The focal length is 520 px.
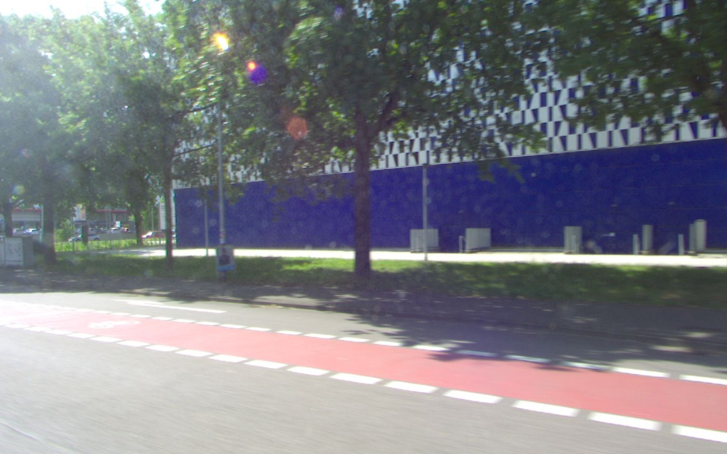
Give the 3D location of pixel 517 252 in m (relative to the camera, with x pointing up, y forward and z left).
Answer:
(-1.24, 25.27, -7.67)

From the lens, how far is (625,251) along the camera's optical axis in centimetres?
2441

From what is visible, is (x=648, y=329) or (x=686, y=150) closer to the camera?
(x=648, y=329)

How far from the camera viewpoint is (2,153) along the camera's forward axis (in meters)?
29.1

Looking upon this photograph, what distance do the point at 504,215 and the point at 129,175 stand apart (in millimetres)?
21240

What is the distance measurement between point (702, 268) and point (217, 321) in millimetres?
14651

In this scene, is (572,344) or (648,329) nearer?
(572,344)

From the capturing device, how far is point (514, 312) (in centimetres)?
1063

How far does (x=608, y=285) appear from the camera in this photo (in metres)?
14.0

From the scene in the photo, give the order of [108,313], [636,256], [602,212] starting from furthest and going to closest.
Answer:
[602,212] → [636,256] → [108,313]

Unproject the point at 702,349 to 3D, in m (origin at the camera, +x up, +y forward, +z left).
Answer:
(-1.74, 7.35, -5.00)

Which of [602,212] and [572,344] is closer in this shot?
[572,344]

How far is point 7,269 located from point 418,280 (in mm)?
22422

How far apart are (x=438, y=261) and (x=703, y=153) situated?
1285cm

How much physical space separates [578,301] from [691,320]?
318 centimetres

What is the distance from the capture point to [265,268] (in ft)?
73.3

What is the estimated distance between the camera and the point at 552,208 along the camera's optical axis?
1040 inches

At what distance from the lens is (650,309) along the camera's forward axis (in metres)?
10.3

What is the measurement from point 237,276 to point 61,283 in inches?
255

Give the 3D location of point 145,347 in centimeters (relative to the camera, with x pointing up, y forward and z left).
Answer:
(-173, 779, 324)

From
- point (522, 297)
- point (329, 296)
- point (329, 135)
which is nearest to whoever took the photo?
point (522, 297)

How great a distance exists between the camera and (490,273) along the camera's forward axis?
57.4ft

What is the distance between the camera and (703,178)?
22588 mm
